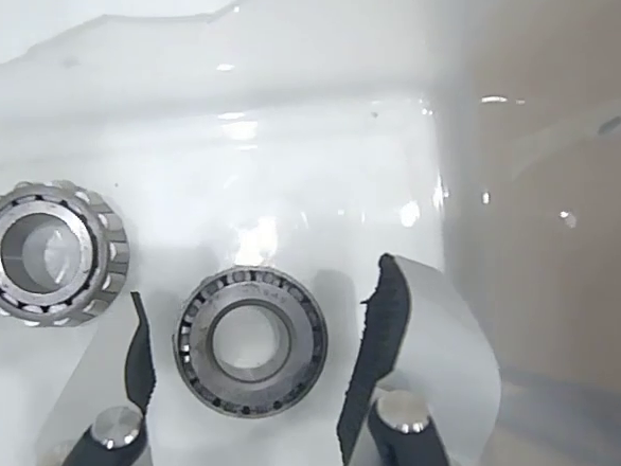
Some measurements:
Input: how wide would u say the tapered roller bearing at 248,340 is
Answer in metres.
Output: 0.038 m
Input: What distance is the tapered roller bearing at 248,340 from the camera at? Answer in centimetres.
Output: 13.5 cm
